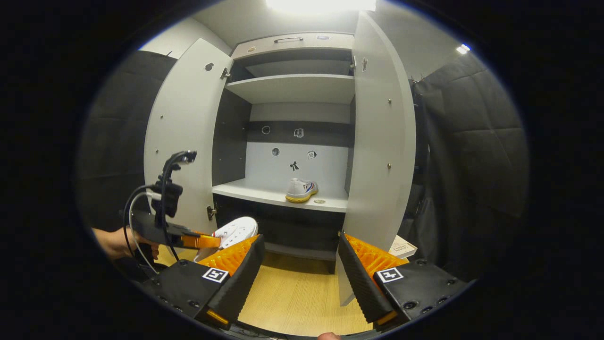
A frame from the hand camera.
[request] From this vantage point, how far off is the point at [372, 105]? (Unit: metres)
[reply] 0.231 metres from the camera.
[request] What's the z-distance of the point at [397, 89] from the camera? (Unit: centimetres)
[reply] 12.9 centimetres, roughly.
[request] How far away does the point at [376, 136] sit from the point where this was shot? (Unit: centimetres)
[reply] 22.4 centimetres or so.
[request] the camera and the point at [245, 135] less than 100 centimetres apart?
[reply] Yes.
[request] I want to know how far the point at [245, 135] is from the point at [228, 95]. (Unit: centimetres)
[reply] I'd say 25.3 centimetres.
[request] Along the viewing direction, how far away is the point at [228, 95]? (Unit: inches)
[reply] It's 18.8 inches away.
